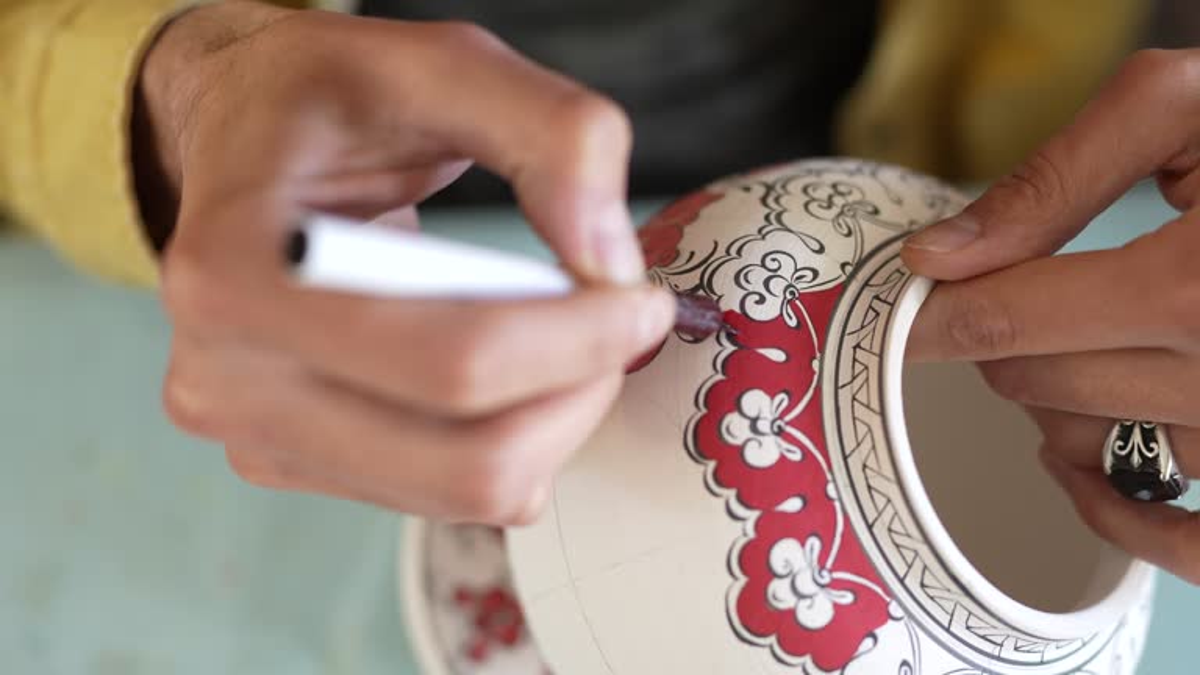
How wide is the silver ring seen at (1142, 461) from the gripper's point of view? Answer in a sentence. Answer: The silver ring seen at (1142, 461) is roughly 1.9 cm across.
